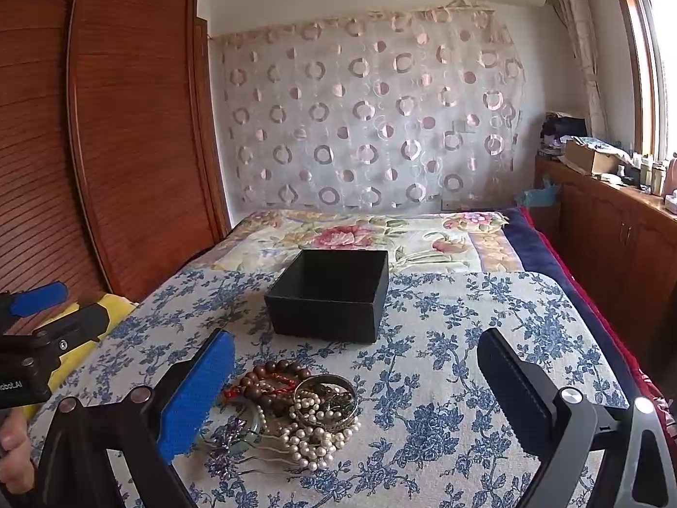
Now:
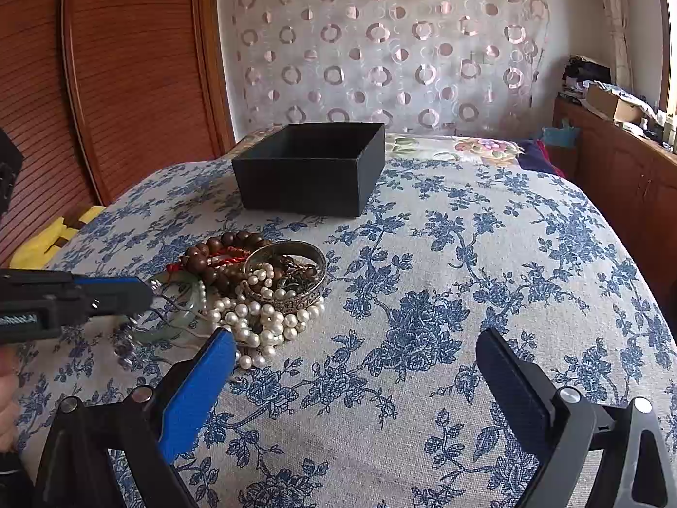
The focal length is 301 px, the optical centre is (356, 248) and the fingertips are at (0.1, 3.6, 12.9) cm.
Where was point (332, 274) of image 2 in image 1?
[361, 395]
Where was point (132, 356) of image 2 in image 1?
[210, 465]
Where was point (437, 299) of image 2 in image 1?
[440, 410]
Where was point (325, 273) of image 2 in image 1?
[356, 398]
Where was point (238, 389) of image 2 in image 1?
[308, 485]
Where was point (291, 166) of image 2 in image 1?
[317, 306]
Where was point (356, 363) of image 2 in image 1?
[388, 460]
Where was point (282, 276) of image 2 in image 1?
[325, 401]
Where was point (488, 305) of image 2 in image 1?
[477, 409]
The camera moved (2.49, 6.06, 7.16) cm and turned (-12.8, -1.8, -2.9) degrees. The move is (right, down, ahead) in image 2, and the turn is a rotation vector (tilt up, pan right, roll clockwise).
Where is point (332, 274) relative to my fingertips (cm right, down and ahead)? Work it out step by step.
Same point in image 1: (361, 395)
Lens distortion: too large to triangulate
Depth by eye ≈ 21.4 cm
Right of the camera = (x − centre x) × depth / focal length = (332 − 356) × 21.4 / 301 = -1.7 cm
Down from the camera = (y − centre y) × depth / focal length = (274 − 248) × 21.4 / 301 = 1.8 cm
Offset = (right, down, depth) − fingertips = (-1.7, 1.8, 21.4) − (0.1, 3.6, 12.9) = (-1.8, -1.8, 8.5) cm
Is that point where the fingertips would close? no
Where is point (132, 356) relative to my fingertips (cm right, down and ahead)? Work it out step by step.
Same point in image 1: (210, 465)
Lens distortion: too large to triangulate
Depth by eye ≈ 15.3 cm
Right of the camera ≈ -15.2 cm
Down from the camera ≈ 7.4 cm
Offset = (right, down, depth) − fingertips = (-15.2, 7.4, 15.3) − (0.1, 3.6, 12.9) = (-15.3, 3.8, 2.4) cm
Is that point where the fingertips would close? no
